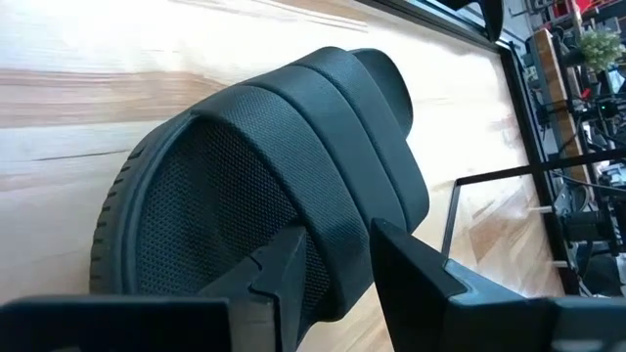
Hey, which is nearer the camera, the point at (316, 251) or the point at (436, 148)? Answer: The point at (316, 251)
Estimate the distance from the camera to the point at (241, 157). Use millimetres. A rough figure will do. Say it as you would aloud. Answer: One hundred one millimetres
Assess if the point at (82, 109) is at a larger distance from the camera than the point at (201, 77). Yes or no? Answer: No
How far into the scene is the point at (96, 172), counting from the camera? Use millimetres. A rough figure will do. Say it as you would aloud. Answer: One hundred fifteen millimetres
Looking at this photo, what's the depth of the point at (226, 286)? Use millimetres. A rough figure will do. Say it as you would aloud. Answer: Sixty-one millimetres
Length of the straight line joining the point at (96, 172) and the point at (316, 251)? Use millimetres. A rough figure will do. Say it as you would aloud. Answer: Eighty-five millimetres
